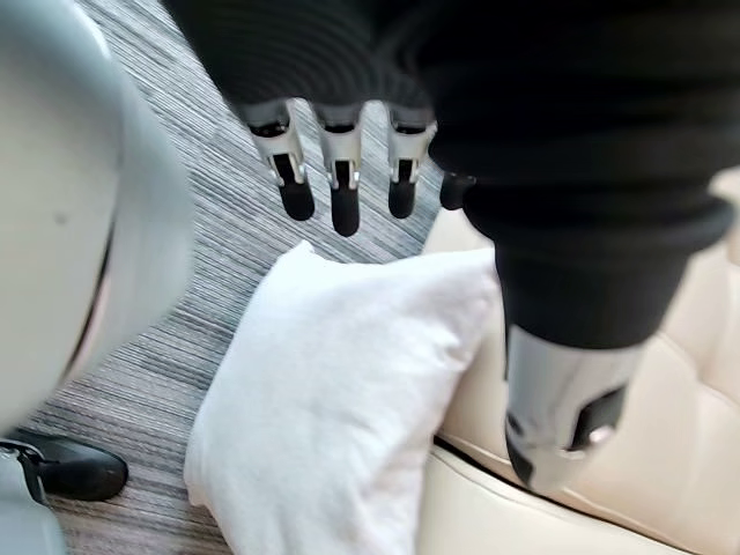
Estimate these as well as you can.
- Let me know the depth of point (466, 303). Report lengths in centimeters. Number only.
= 30.2
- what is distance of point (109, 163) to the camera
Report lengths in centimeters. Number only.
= 12.0
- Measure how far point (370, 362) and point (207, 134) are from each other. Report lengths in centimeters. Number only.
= 48.0
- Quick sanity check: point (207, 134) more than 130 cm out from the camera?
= No.
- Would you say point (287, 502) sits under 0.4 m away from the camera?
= Yes.
